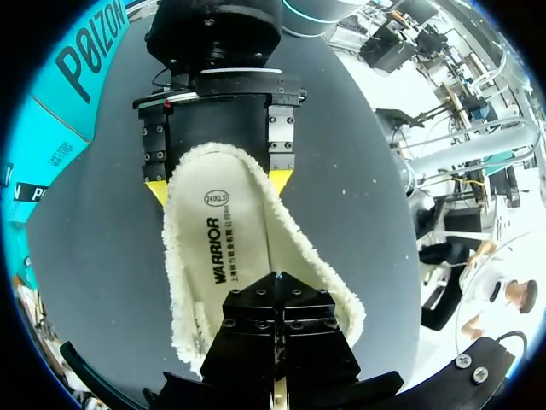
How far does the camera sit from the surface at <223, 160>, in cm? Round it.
12 centimeters
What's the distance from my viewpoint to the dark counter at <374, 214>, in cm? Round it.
20 centimeters
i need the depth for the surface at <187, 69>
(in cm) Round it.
9 centimeters
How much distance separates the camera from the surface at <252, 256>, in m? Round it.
0.13 meters
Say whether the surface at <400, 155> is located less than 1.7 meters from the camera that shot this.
yep
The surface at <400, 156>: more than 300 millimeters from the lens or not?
yep
